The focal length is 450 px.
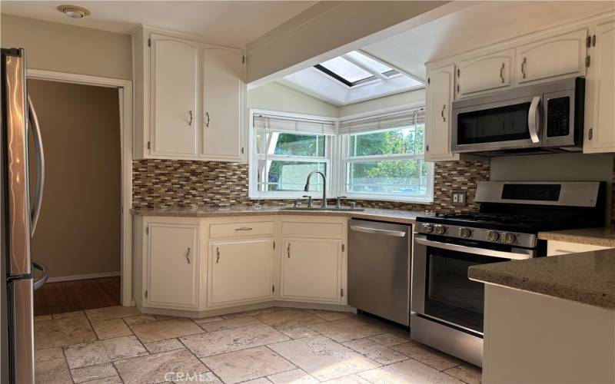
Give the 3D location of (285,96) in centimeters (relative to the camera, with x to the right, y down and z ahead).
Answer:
(-22, -96, 455)

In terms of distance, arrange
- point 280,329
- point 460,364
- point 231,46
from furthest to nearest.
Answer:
point 231,46 > point 280,329 > point 460,364

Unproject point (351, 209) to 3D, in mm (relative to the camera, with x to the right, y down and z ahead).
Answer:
(395, 155, 4059)

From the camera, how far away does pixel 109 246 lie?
489 centimetres

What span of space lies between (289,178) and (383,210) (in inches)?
45.5

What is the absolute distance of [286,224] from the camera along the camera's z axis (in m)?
3.74

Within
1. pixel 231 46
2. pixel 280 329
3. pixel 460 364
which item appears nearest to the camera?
pixel 460 364

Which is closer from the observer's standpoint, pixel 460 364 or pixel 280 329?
pixel 460 364

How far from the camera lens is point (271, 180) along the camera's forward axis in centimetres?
453

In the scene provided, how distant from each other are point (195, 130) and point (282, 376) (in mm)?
2180

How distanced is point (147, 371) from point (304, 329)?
44.6 inches

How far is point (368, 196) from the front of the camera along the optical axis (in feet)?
14.5

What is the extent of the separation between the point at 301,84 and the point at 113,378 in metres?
3.09

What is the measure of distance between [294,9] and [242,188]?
176 cm

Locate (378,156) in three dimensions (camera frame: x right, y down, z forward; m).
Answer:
(0.69, -0.35, 4.39)

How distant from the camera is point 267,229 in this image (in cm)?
371

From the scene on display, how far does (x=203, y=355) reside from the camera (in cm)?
273

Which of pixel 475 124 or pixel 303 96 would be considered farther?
pixel 303 96

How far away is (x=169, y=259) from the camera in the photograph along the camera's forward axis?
349cm

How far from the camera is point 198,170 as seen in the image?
4.11m

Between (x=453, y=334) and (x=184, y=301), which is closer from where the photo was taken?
(x=453, y=334)

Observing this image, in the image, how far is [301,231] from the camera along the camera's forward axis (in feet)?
12.2

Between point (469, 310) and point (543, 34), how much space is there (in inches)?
63.9
